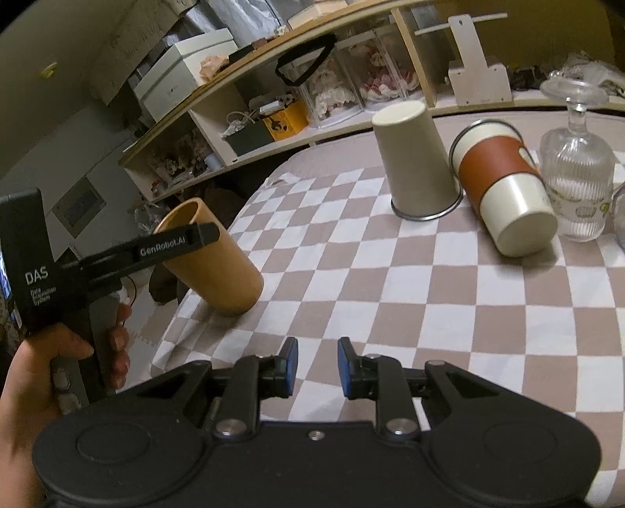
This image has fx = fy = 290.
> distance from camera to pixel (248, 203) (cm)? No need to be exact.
51 cm
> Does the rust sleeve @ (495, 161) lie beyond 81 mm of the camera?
yep
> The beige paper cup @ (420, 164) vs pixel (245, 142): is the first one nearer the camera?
yep
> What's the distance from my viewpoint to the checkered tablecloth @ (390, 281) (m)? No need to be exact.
0.25 m
